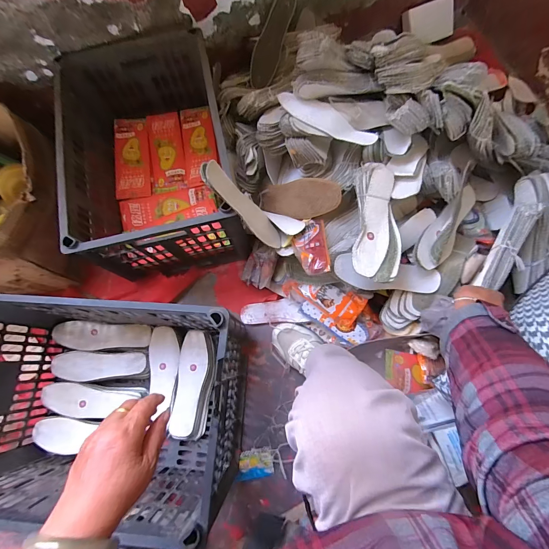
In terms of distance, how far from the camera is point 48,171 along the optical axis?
2.265ft

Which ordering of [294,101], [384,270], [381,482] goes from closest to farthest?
[381,482]
[384,270]
[294,101]

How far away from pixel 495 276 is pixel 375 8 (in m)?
0.898

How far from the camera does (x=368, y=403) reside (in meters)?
0.284

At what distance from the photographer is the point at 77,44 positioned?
2.221ft

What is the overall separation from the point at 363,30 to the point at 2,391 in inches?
54.06

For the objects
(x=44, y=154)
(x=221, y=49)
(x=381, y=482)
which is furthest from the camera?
(x=221, y=49)

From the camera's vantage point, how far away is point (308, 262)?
1.854ft

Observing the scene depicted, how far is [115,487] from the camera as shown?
27.5 cm

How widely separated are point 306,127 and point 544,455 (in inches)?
22.52

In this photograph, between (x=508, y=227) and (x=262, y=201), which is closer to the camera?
(x=508, y=227)

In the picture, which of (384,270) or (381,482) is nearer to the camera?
(381,482)

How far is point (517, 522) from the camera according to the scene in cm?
17.6

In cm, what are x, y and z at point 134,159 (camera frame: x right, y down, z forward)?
(-37.8, -31.1, 81.1)

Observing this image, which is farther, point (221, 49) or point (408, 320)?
point (221, 49)

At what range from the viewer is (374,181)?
0.581 m

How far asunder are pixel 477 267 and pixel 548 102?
75.0 centimetres

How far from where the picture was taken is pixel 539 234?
580 millimetres

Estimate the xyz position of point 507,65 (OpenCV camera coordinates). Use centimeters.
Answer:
(77.5, -69.5, 99.9)

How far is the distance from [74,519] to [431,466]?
32.5 cm

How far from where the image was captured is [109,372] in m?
0.722

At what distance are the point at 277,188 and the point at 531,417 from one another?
1.831ft

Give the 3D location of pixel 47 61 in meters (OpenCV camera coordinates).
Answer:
(-0.513, -0.481, 0.679)
